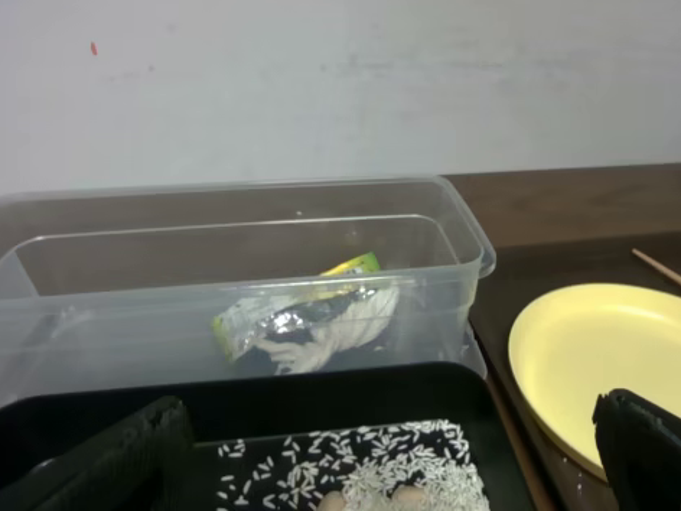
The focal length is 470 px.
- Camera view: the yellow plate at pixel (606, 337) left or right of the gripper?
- The yellow plate at pixel (606, 337)? right.
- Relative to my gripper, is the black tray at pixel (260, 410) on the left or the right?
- I'm going with left.
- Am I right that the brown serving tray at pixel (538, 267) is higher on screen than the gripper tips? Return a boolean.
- True.
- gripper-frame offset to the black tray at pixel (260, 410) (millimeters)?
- Measured from the fingertips in the tool frame, the black tray at pixel (260, 410) lies 73 mm left, 124 mm down and 127 mm forward.
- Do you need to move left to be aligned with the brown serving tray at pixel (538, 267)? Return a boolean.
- false
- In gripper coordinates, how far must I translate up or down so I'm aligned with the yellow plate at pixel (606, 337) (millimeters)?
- The up/down offset of the yellow plate at pixel (606, 337) from the tool axis, in the tool frame, is 137 mm down.
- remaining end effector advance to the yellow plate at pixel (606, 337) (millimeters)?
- Something like 214 mm.
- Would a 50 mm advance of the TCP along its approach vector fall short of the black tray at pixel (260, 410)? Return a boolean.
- true
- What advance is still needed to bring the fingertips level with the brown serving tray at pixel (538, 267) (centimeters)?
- The brown serving tray at pixel (538, 267): 30.7 cm.
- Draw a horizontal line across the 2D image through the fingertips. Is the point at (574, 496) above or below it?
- In the 2D image, the point at (574, 496) is below the fingertips.
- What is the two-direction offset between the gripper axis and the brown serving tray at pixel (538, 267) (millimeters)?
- Move the gripper 135 mm right and 129 mm down.
